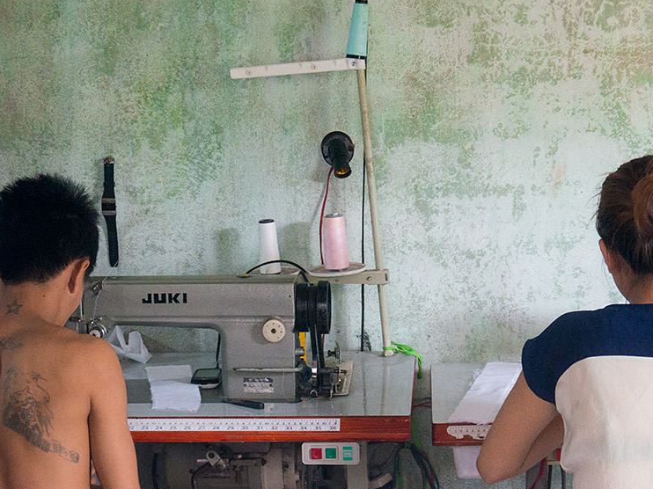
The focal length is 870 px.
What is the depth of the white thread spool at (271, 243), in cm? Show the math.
Edges: (267, 218), (271, 273)
True size ≈ 16.5 cm
Size in the image = √((271 − 267)² + (273 − 218)²) = 55 px
Distance = focal length × true size / size in the image = 870 × 16.5 / 55 = 261.0 cm
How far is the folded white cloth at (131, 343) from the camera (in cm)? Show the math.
Edges: (106, 338), (150, 354)
True size ≈ 14.6 cm
Size in the image = √((150 − 106)² + (354 − 338)²) = 47 px
Distance = focal length × true size / size in the image = 870 × 14.6 / 47 = 270.3 cm
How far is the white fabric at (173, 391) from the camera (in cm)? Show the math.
Edges: (150, 389), (199, 389)
True size ≈ 13.0 cm
Size in the image = 199 − 150 = 49 px
Distance = focal length × true size / size in the image = 870 × 13.0 / 49 = 230.8 cm
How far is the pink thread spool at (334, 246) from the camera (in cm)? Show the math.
Edges: (333, 214), (337, 271)
True size ≈ 16.3 cm
Size in the image = √((337 − 333)² + (271 − 214)²) = 57 px
Distance = focal length × true size / size in the image = 870 × 16.3 / 57 = 248.8 cm
